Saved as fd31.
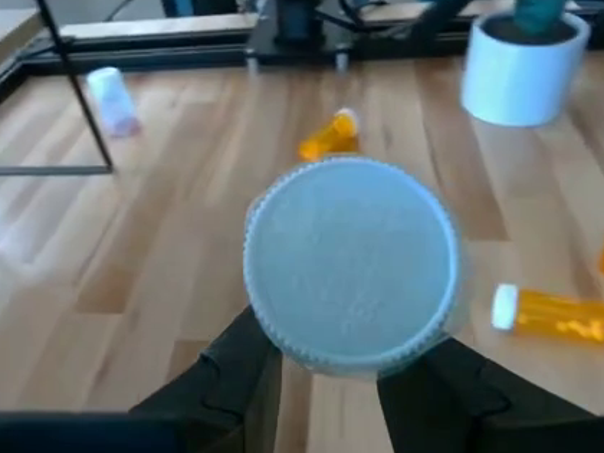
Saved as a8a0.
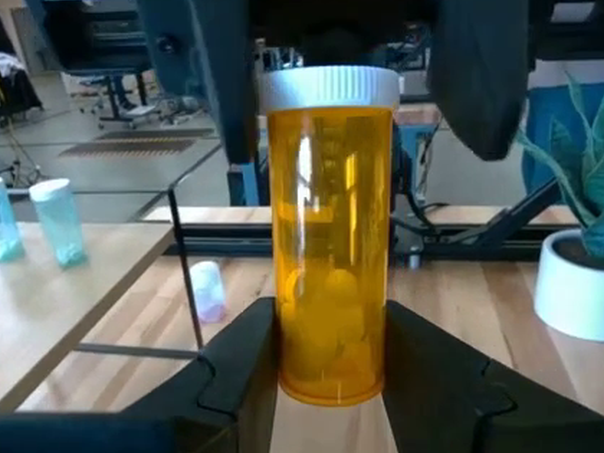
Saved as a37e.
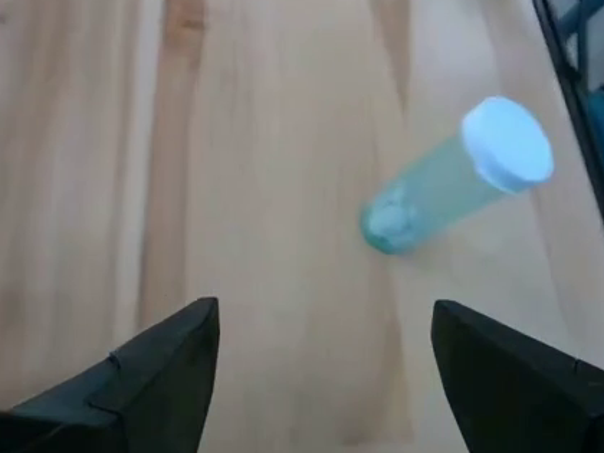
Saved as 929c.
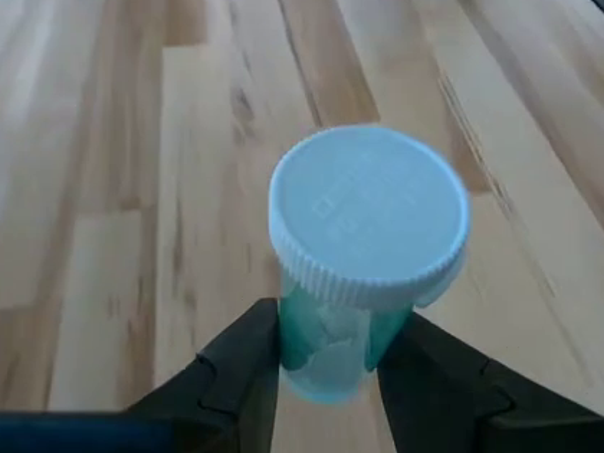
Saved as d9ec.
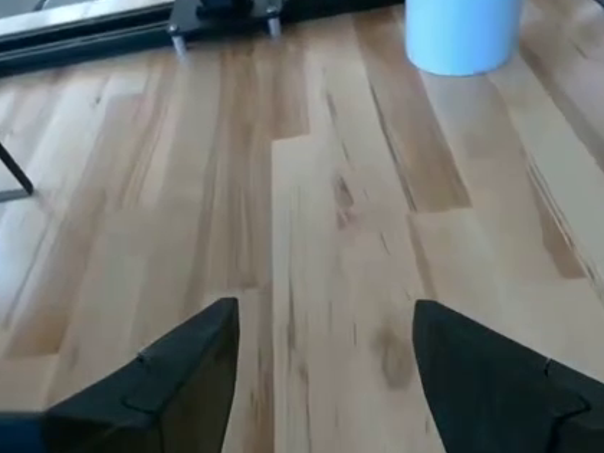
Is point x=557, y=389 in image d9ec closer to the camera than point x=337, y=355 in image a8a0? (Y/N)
Y
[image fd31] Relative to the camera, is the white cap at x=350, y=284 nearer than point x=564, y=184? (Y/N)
Y
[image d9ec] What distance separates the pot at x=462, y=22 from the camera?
~37.6 cm
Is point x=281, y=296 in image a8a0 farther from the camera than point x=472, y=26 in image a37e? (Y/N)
N
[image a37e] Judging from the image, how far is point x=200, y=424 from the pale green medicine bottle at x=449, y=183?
~10.1 cm
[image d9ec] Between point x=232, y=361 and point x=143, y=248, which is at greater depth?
point x=143, y=248
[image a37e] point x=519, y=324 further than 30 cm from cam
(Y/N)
N
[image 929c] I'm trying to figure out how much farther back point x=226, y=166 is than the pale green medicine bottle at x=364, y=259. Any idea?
~20.9 cm
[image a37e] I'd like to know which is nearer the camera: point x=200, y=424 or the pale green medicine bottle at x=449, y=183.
point x=200, y=424
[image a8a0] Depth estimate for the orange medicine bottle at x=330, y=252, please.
~8.9 cm
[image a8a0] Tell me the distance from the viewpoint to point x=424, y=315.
~51.0 cm
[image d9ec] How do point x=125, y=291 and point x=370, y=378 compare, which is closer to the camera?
point x=370, y=378
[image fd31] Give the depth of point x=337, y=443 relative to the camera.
~24.3 cm
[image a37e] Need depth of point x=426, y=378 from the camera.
~17.4 cm
